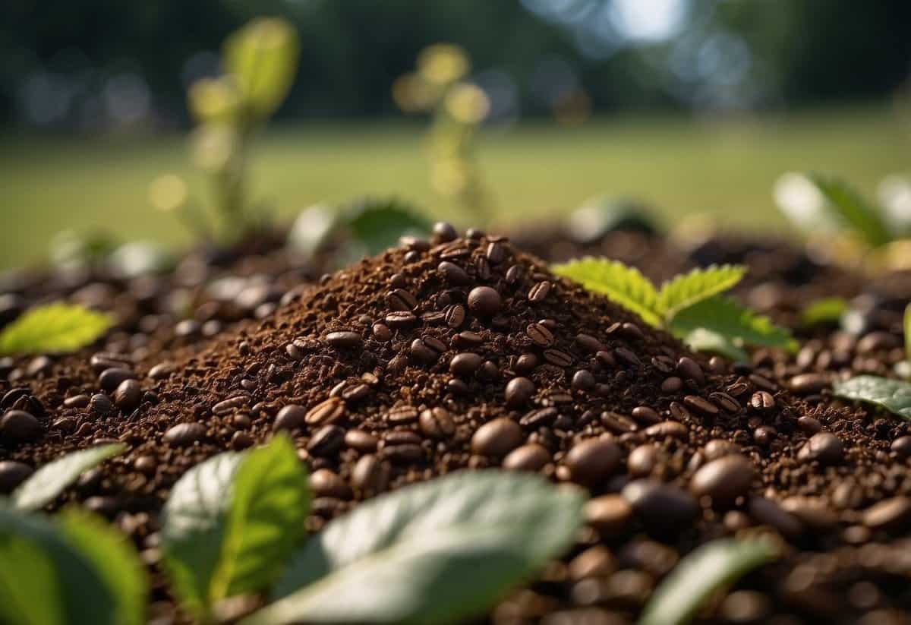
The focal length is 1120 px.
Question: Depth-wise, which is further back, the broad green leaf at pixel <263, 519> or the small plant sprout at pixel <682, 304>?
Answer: The small plant sprout

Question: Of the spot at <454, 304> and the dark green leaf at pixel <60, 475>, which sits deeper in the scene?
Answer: The spot at <454, 304>

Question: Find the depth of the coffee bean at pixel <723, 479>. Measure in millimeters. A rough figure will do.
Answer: 163 mm

